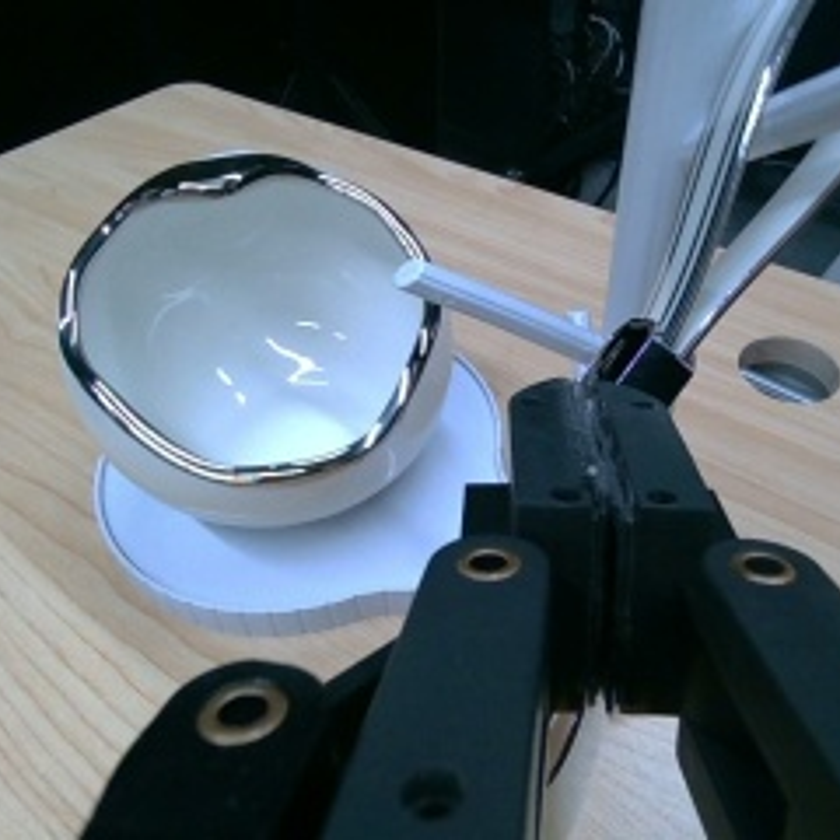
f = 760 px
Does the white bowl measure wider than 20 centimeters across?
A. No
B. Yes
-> A
